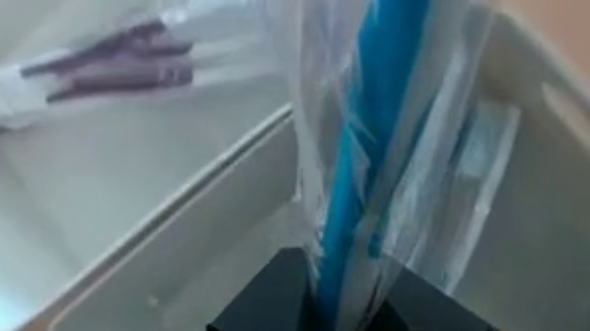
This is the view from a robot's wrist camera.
**Between the bins located at column 147, row 246 and the surface at column 474, row 246, which is nearer the lens?
a. the bins located at column 147, row 246
b. the surface at column 474, row 246**
a

**Between the surface at column 185, row 50 and the surface at column 456, row 324, which is nearer the lens?
a. the surface at column 185, row 50
b. the surface at column 456, row 324**
b

**Between the surface at column 551, row 68 and the surface at column 295, row 330, which is nearer the lens?
a. the surface at column 551, row 68
b. the surface at column 295, row 330**
b

